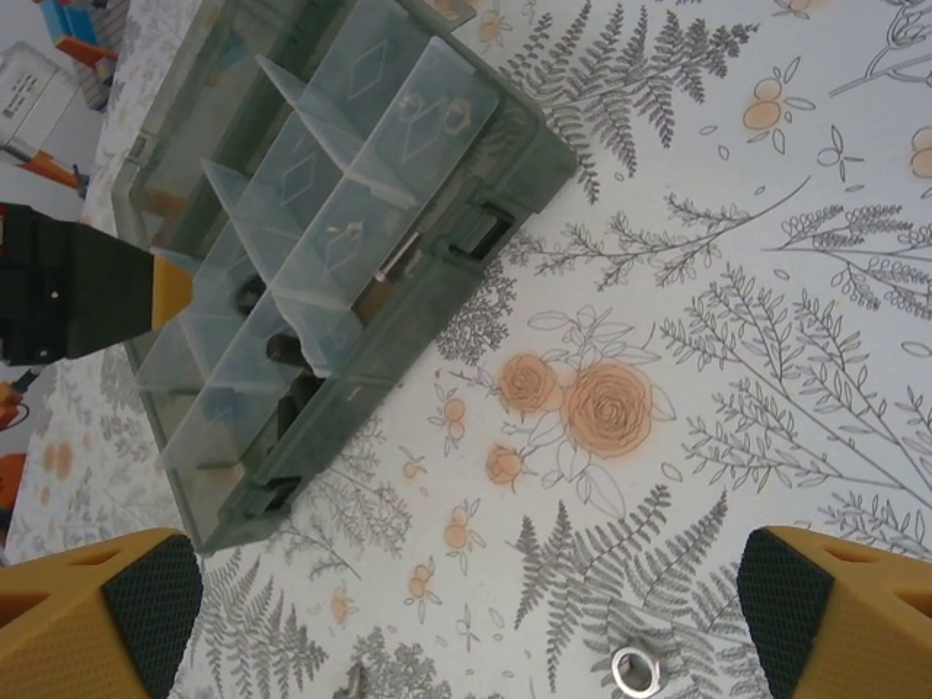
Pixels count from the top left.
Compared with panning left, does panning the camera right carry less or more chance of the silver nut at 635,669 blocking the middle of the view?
more

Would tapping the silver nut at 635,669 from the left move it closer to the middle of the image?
no

